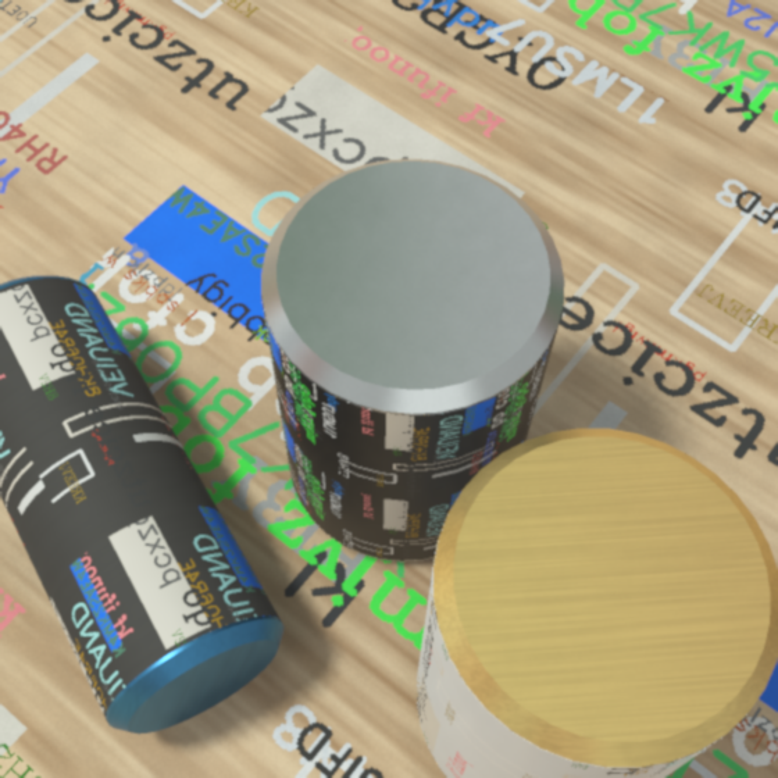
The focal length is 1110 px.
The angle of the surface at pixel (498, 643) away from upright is 90°.
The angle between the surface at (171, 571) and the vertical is 76°.
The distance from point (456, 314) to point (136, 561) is 0.107 metres.
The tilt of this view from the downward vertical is 28°.
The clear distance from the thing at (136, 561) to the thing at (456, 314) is 0.025 metres.
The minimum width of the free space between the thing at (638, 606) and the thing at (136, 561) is 0.039 metres.
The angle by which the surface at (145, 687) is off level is 53°.
